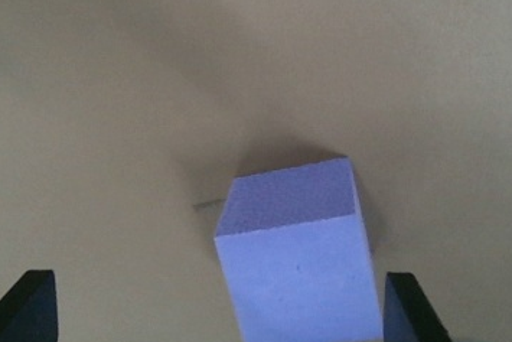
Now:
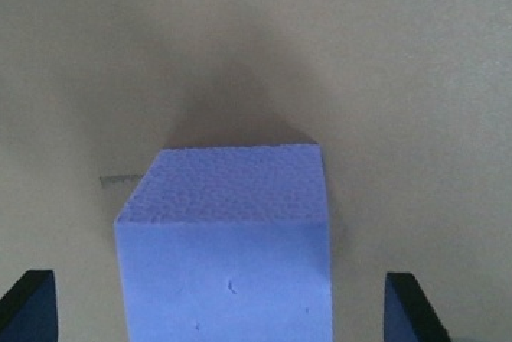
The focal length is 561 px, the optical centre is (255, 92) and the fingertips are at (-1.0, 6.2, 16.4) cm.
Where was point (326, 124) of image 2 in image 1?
[351, 142]
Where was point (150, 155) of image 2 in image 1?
[227, 183]
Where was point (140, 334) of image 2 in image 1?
[242, 310]
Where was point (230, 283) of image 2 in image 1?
[297, 266]
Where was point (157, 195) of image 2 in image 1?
[239, 213]
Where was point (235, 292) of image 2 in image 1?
[302, 272]
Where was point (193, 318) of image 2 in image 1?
[277, 294]
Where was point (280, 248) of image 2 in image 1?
[328, 238]
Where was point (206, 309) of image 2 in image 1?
[285, 286]
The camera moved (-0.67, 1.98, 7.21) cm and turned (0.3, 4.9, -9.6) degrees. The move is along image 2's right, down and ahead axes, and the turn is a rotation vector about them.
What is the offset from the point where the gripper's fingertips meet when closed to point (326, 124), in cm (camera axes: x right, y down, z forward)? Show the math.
In image 1: (351, 142)
Lens distortion: small
Corrected for the turn = (351, 142) rotated by (-0.3, -4.9, 9.6) degrees = (293, 156)
Parallax in x = 293 − 326 = -33 px
Pixels from centre = 293 − 255 = 38 px
Depth = (focal length × move right − pixels from centre × move ahead) ÷ parallax = (561 × (-0.67) − 38 × 7.21) ÷ (-33) = (-375.87 − 273.98) ÷ (-33) = -649.85 ÷ (-33) = 19.7 cm
Right of the camera = (x − centre x) × depth ÷ focal length = (326 − 255) × 19.7 ÷ 561 = 2.5 cm
Down from the camera = (y − centre y) × depth ÷ focal length = (124 − 92) × 19.7 ÷ 561 = 1.1 cm
From the fingertips = (right, down, depth) − fingertips = (2.5, 1.1, 19.7) − (-1.0, 6.2, 16.4) = (3.5, -5.1, 3.3) cm
Is that point where the fingertips would close? no
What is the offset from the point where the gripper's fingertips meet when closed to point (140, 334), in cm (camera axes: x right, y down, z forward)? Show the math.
In image 1: (242, 310)
Lens distortion: small
Corrected for the turn = (242, 310) rotated by (-0.3, -4.9, 9.6) degrees = (157, 306)
Parallax in y = 306 − 334 = -28 px
Pixels from centre = 306 − 92 = 214 px
Depth = (focal length × move down − pixels from centre × move ahead) ÷ parallax = (561 × 1.98 − 214 × 7.21) ÷ (-28) = (1110.78 − 1542.94) ÷ (-28) = -432.16 ÷ (-28) = 15.4 cm
Right of the camera = (x − centre x) × depth ÷ focal length = (140 − 255) × 15.4 ÷ 561 = -3.2 cm
Down from the camera = (y − centre y) × depth ÷ focal length = (334 − 92) × 15.4 ÷ 561 = 6.6 cm
From the fingertips = (right, down, depth) − fingertips = (-3.2, 6.6, 15.4) − (-1.0, 6.2, 16.4) = (-2.2, 0.4, -1.0) cm
Is that point where the fingertips would close? maybe
